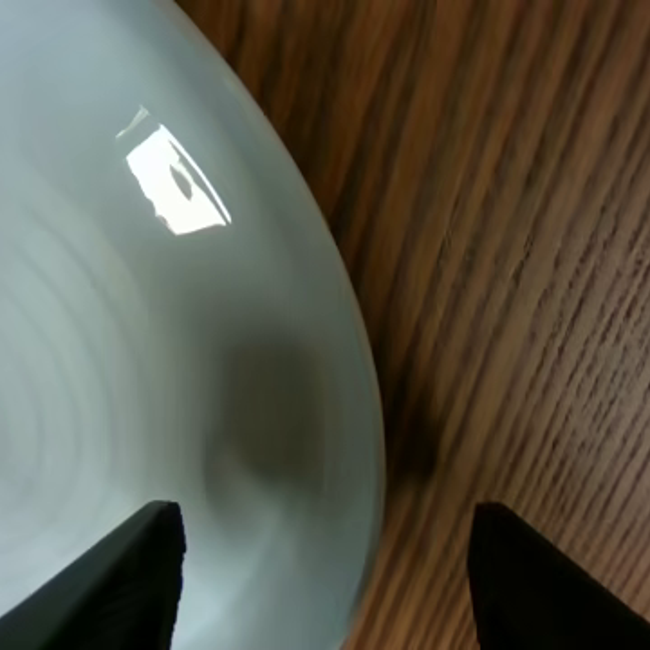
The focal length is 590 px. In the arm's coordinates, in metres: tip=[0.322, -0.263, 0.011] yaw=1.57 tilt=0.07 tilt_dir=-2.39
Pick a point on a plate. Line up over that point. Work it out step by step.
Plate: pixel (55, 342)
Where the gripper would land: (319, 488)
Offset right in the image ≈ -0.047 m
Offset up in the image ≈ 0.026 m
Image right, in the arm's axes = (cos(yaw), sin(yaw)) = (cos(1.57), sin(1.57)) = (0.001, 1.000)
Image up, in the arm's axes = (-sin(yaw), cos(yaw)) = (-1.000, 0.001)
Move = offset right × image right + offset up × image up = -0.047 × (0.001, 1.000) + 0.026 × (-1.000, 0.001) = (-0.026, -0.047) m
Goal = tip + move = (0.322, -0.263) + (-0.026, -0.047) = (0.296, -0.310) m
Distance to move = √((-0.026)² + (-0.047)²) = 0.054 m
Already lined up (within 0.02 m)? 0.054 ≥ 0.02, so no
